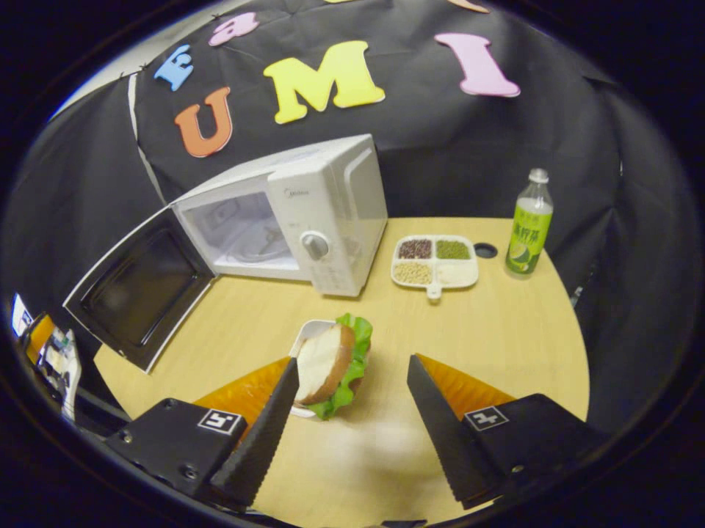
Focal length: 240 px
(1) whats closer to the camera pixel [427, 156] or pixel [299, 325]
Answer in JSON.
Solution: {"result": "pixel [299, 325]"}
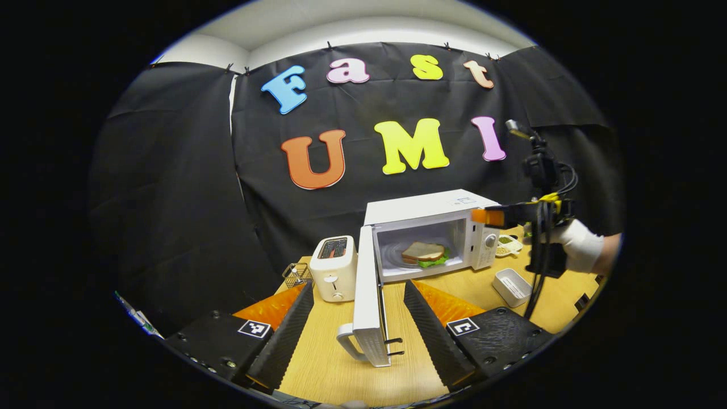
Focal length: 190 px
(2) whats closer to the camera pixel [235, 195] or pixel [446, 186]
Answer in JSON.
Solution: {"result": "pixel [235, 195]"}
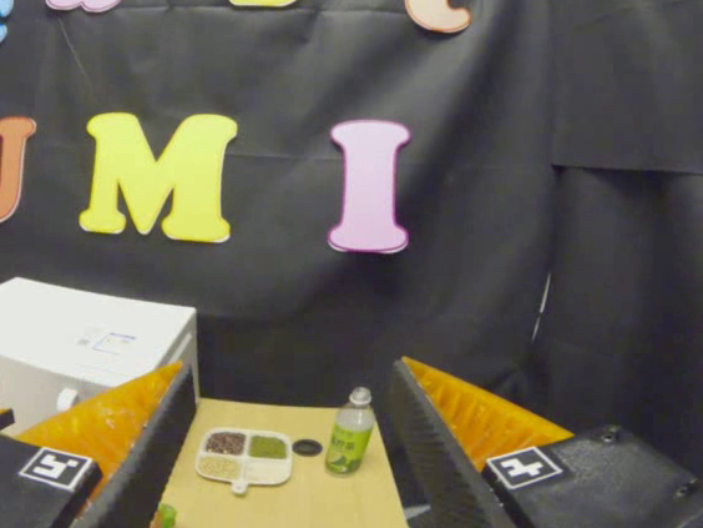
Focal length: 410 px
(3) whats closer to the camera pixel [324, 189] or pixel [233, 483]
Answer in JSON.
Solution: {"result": "pixel [233, 483]"}
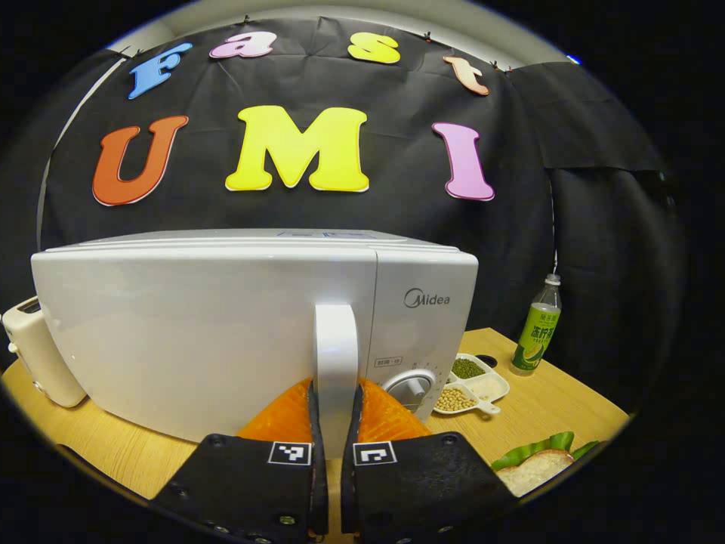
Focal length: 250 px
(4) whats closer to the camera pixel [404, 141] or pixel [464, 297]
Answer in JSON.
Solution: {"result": "pixel [464, 297]"}
